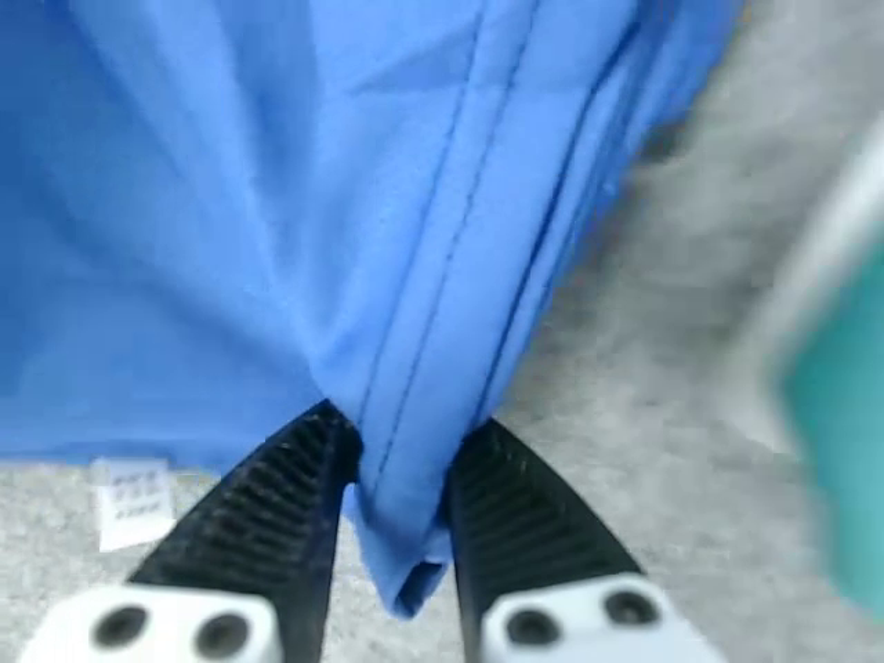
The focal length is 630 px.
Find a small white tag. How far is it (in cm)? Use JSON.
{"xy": [133, 489], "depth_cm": 15.6}
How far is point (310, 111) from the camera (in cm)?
11.0
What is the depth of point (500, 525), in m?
0.094
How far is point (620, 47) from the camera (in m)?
0.093
